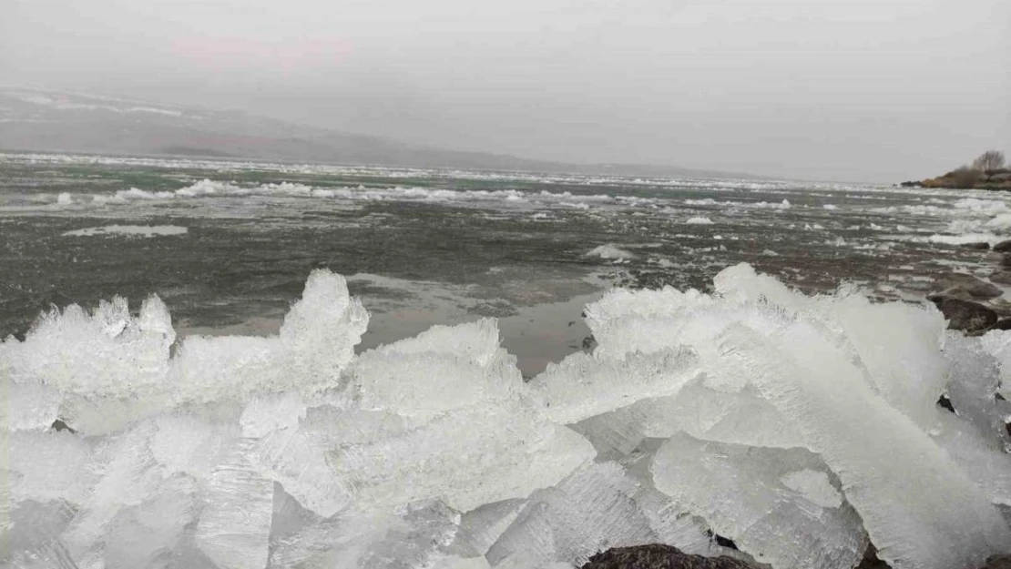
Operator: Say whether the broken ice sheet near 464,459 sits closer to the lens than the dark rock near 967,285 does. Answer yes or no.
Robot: Yes.
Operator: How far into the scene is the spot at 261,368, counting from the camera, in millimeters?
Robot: 1416 mm.
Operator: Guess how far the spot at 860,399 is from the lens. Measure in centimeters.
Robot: 127.5 cm.
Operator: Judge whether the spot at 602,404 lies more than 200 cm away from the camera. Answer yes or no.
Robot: No.
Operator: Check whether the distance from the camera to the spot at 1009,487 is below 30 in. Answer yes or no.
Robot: No.
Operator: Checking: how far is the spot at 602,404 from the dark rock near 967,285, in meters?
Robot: 2.805 m.
